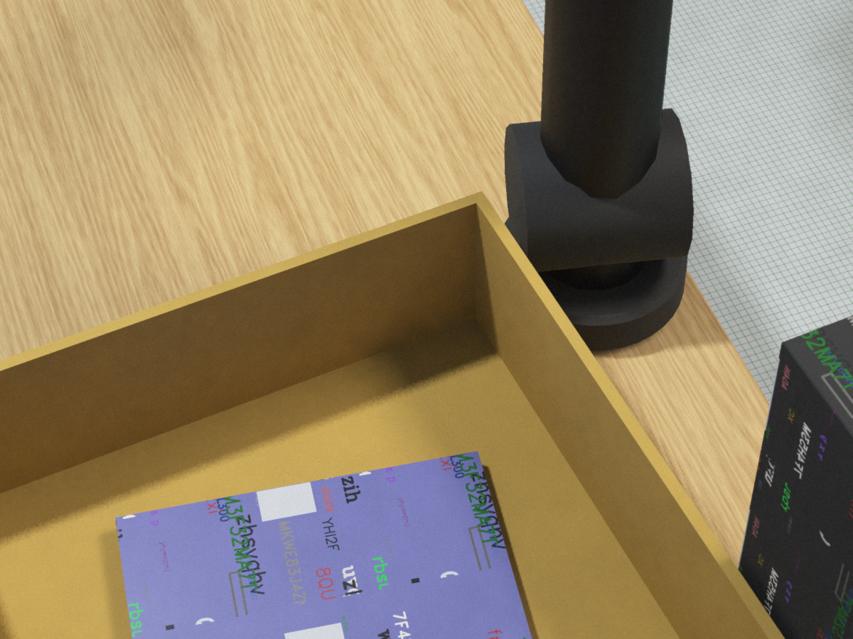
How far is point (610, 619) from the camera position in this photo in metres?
1.237

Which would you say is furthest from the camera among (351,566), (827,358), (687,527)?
(351,566)

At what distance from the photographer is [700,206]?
2.290 m

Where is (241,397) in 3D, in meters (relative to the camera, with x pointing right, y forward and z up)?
(-0.124, 1.343, -0.052)

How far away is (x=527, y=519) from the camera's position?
1.285 m

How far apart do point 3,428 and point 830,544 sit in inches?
21.04

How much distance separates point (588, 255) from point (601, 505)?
16.7cm

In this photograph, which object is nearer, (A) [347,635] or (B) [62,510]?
(A) [347,635]

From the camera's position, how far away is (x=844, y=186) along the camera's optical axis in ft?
7.572

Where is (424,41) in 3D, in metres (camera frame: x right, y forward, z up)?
(-0.002, 1.583, 0.221)

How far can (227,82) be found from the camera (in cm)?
155.6

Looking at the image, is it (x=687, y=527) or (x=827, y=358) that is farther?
(x=687, y=527)

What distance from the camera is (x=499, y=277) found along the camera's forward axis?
1314 millimetres

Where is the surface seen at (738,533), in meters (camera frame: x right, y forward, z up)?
(0.200, 1.280, -0.137)

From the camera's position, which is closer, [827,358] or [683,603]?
[827,358]

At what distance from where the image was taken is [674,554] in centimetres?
118.5

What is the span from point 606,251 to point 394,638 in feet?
0.972

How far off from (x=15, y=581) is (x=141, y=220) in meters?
0.316

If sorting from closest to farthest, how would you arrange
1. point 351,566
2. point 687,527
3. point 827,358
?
point 827,358
point 687,527
point 351,566

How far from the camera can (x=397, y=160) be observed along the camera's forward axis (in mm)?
1499

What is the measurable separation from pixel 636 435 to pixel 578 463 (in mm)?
118

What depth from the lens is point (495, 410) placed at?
1342 mm

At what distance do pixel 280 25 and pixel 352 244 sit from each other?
372mm
